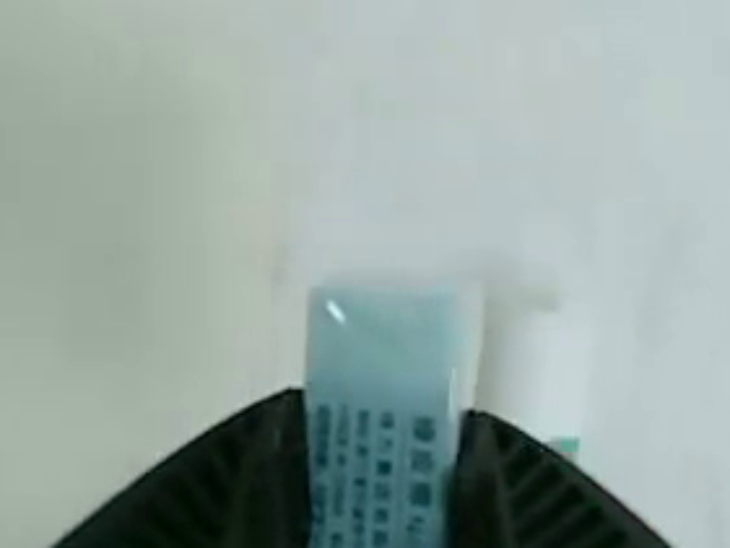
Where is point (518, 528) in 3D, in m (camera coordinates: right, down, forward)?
(0.015, 0.025, 0.114)

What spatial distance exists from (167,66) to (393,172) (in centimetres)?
4.5

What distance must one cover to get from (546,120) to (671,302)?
0.131ft

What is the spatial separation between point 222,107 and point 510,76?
5.2 centimetres

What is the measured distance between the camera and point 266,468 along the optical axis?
122 mm

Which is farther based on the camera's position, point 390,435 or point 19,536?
point 19,536

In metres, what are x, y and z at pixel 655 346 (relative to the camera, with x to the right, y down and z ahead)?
(0.053, 0.013, 0.211)

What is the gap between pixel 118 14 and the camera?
0.21m

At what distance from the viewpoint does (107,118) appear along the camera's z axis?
213 millimetres

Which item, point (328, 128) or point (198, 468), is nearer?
point (198, 468)

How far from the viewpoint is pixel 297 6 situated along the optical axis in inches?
8.28

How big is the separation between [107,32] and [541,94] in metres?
0.08

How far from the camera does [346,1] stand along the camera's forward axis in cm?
21.0

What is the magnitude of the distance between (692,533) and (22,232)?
13.3 cm

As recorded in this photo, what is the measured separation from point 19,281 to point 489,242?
0.280 feet

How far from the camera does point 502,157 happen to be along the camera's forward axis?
0.21 meters

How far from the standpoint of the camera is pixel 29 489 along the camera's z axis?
0.22 m

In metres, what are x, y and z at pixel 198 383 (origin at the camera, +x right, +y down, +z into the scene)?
(-0.030, 0.020, 0.214)

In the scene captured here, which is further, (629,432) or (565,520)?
(629,432)

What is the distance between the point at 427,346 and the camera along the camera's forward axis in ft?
0.43

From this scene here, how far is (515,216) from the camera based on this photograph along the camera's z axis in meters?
0.21
